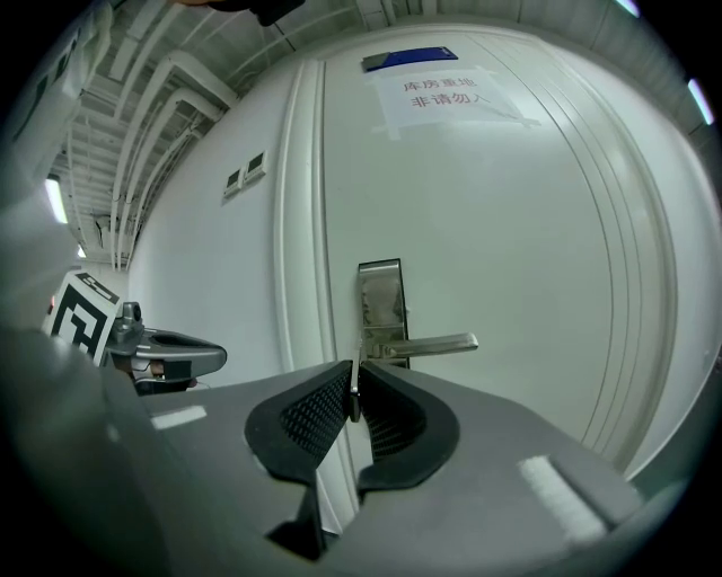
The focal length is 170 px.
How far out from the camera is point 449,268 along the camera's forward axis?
0.237m

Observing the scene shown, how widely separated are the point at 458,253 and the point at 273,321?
0.377m

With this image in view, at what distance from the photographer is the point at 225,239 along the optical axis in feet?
1.379

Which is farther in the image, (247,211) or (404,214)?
(247,211)

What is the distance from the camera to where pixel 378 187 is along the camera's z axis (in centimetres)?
27.3

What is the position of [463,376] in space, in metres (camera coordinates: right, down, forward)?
(0.162, 0.145, 0.224)

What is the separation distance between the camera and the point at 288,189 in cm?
31.8

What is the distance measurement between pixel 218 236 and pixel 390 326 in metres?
0.569

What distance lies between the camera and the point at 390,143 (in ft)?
0.876

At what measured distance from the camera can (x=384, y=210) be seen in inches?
10.62

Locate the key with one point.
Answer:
(354,388)

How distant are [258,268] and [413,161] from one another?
39.1 cm

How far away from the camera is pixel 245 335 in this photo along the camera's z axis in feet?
1.237

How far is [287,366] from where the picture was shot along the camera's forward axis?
29.4 cm

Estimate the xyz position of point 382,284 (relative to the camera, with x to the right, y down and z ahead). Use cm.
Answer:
(3.6, 0.0, 25.9)

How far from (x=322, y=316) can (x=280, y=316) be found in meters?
0.082

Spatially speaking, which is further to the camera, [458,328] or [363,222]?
[363,222]

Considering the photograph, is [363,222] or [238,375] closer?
[363,222]
